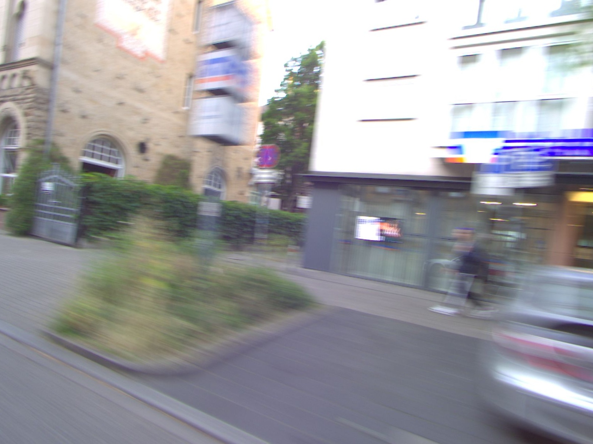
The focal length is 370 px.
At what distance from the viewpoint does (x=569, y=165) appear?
8866 millimetres

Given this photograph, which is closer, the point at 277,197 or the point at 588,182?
the point at 588,182

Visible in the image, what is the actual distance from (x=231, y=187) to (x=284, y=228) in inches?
140

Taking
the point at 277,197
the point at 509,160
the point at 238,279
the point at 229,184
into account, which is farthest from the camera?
the point at 277,197

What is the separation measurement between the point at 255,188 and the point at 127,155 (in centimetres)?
859

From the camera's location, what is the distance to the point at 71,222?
481 inches

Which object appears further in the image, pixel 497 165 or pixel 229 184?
pixel 229 184

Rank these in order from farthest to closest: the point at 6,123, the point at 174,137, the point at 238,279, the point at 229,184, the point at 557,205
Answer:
the point at 229,184 → the point at 174,137 → the point at 6,123 → the point at 557,205 → the point at 238,279

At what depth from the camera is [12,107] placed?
12.2 meters

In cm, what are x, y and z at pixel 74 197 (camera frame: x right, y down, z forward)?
(-629, -68, 1028)

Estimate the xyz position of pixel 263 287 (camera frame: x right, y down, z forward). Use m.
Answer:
(-0.59, 1.12, 6.45)

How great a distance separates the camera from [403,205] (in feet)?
36.4

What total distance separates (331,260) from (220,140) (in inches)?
269

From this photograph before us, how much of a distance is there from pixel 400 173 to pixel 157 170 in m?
10.5

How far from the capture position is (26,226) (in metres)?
11.2

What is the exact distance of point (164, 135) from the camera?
16138 mm

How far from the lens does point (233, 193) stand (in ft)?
65.4

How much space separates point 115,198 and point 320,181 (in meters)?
6.34

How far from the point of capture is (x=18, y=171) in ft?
37.6

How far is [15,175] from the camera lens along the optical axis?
13166 millimetres

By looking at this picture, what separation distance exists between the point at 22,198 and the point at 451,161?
12.3m

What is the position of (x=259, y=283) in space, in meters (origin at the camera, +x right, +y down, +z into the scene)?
(-0.66, 1.07, 6.53)

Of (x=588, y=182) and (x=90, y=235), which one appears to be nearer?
(x=588, y=182)
